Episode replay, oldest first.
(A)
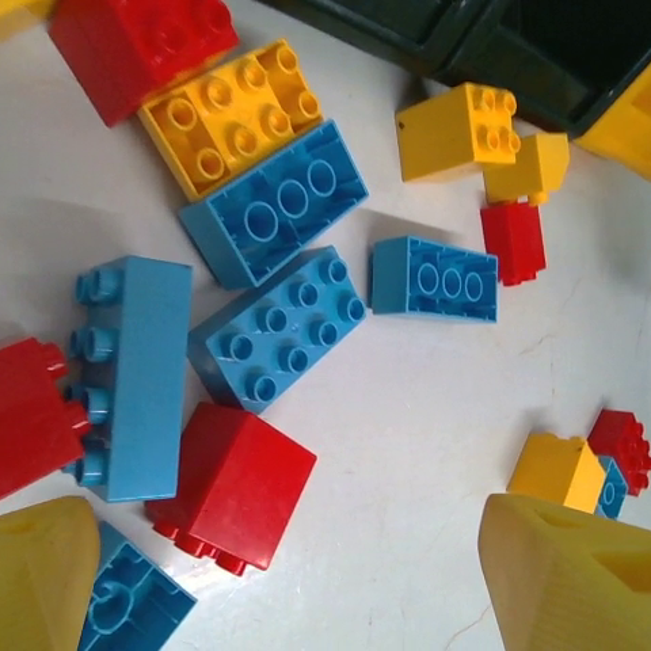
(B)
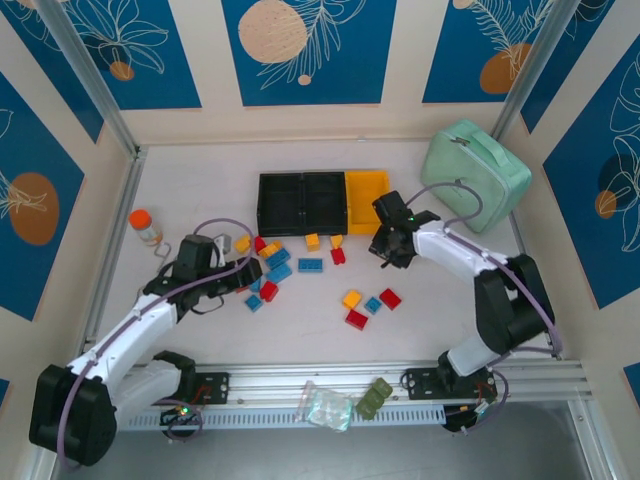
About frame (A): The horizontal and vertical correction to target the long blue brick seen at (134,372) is 3.9 centimetres to the left and 0.1 centimetres up.
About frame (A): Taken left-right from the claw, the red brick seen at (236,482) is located 1.4 centimetres to the left.
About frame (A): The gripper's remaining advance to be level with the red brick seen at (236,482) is 5.1 centimetres.
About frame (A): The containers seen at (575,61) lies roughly 26.3 centimetres from the fingertips.
